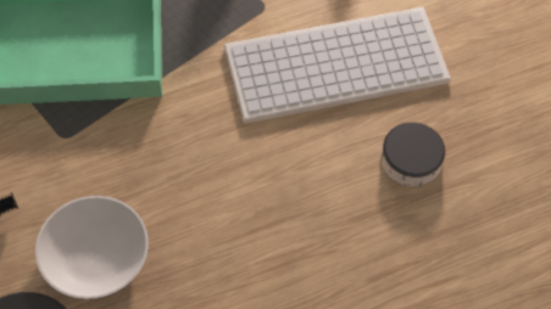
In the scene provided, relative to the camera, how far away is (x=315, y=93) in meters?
1.40

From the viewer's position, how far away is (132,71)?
1426mm

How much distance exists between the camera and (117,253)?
1293mm

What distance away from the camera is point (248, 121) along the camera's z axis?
1384 millimetres

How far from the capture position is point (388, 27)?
1455 mm

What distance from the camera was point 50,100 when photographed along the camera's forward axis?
140.0 cm

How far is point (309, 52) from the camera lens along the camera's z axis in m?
1.43

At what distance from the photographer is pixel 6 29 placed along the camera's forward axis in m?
1.46
